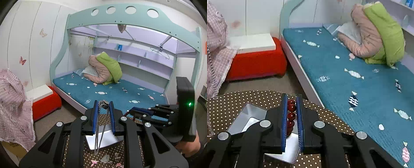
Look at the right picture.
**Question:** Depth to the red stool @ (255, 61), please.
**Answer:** The red stool @ (255, 61) sits about 117.9 centimeters away.

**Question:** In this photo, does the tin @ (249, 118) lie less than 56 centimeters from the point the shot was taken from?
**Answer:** Yes.

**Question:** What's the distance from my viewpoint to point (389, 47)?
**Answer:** 104.4 centimeters, roughly.

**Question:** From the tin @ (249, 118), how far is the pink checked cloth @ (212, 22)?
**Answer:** About 94.9 centimeters, straight-line.

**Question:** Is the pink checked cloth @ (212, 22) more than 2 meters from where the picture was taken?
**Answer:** No.

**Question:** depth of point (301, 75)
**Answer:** 104.7 centimeters.

